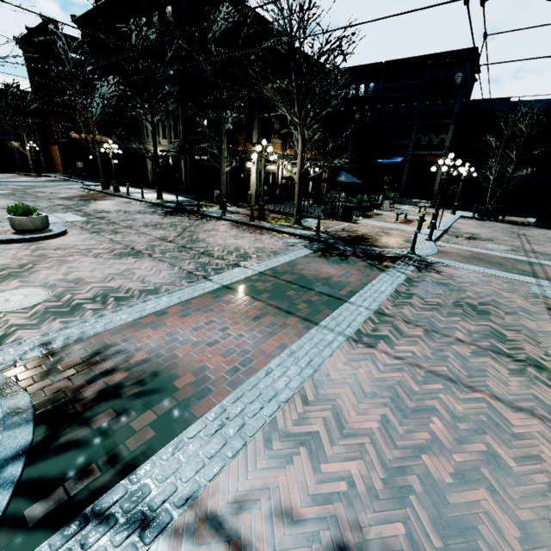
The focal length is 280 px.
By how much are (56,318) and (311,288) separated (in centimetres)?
501

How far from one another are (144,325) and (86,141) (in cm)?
2370

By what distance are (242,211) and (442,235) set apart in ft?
35.6

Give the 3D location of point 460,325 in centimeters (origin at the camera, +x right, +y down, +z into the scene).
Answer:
(363, 97, 541)

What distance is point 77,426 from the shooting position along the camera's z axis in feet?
9.44

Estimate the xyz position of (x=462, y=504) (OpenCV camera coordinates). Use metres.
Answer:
(1.65, 2.01, 2.42)

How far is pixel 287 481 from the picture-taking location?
2506mm

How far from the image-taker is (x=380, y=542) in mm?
2131

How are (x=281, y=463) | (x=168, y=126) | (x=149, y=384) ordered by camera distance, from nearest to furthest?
1. (x=281, y=463)
2. (x=149, y=384)
3. (x=168, y=126)

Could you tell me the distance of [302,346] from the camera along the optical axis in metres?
4.42

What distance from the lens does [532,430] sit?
3195mm

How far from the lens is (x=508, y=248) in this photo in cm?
1202

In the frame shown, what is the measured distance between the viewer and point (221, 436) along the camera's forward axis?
288 centimetres

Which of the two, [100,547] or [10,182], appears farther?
[10,182]

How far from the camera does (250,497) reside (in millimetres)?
2369

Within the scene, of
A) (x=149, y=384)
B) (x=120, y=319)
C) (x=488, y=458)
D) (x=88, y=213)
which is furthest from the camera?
(x=88, y=213)

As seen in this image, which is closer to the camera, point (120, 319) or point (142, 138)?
point (120, 319)

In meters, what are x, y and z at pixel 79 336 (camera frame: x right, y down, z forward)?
(-3.07, 0.95, 4.32)

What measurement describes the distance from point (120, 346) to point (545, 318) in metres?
8.29

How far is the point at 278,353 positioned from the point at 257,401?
98 cm

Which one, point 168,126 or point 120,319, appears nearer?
point 120,319

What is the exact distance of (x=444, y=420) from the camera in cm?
325

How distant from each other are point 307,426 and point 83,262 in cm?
725
